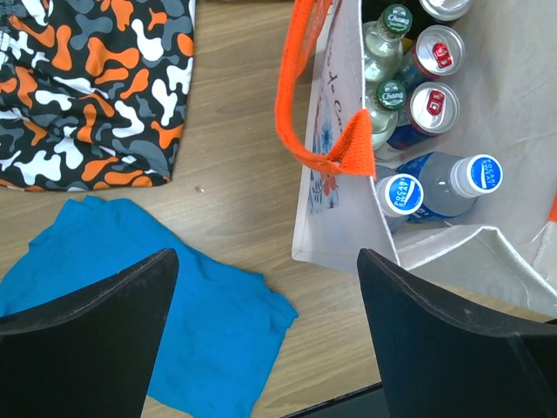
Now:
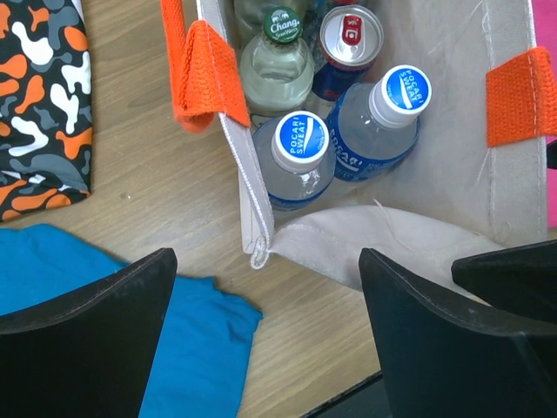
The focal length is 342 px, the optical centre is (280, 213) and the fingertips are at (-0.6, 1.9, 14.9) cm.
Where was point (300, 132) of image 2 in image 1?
[404, 190]
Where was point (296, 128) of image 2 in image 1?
[401, 187]
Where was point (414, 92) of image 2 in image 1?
[490, 177]
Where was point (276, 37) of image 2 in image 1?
[385, 103]
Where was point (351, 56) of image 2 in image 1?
[430, 123]
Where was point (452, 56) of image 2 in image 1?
[532, 147]
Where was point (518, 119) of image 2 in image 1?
out of view
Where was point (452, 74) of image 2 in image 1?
[528, 161]
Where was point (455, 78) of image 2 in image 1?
[529, 165]
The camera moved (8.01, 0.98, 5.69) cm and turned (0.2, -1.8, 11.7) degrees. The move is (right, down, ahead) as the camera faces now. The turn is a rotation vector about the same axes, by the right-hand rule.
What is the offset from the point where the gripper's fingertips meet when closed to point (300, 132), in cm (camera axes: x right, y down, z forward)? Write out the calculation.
Match in image 1: (404, 190)
Lens distortion: small
Without the rotation = (404, 190) rotated by (-0.2, 1.8, -11.7) degrees = (409, 165)
Parallax in x = 409 - 300 = 109 px
Pixels from centre = 409 - 280 = 129 px
Depth = (focal length × move right - pixels from centre × move ahead) / parallax = (342 × 8.01 - 129 × 5.69) / 109 = (2739.42 - 734.01) / 109 = 2005.41 / 109 = 18.4 cm
Right of the camera = (x - centre x) × depth / focal length = (300 - 280) × 18.4 / 342 = 1.1 cm
Down from the camera = (y - centre y) × depth / focal length = (132 - 213) × 18.4 / 342 = -4.4 cm
From the fingertips = (right, down, depth) - fingertips = (1.1, -4.4, 18.4) - (-0.6, 1.9, 14.9) = (1.7, -6.3, 3.5) cm
Would closing now pinch that exact spot? no
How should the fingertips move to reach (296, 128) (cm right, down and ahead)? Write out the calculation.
Match in image 1: (401, 187)
Lens distortion: small
Without the rotation = (401, 187) rotated by (-0.2, 1.8, -11.7) degrees = (405, 163)
Parallax in x = 405 - 296 = 109 px
Pixels from centre = 405 - 280 = 125 px
Depth = (focal length × move right - pixels from centre × move ahead) / parallax = (342 × 8.01 - 125 × 5.69) / 109 = (2739.42 - 711.25) / 109 = 2028.17 / 109 = 18.6 cm
Right of the camera = (x - centre x) × depth / focal length = (296 - 280) × 18.6 / 342 = 0.9 cm
Down from the camera = (y - centre y) × depth / focal length = (128 - 213) × 18.6 / 342 = -4.6 cm
From the fingertips = (right, down, depth) - fingertips = (0.9, -4.6, 18.6) - (-0.6, 1.9, 14.9) = (1.5, -6.5, 3.7) cm
Would closing now pinch that exact spot? no
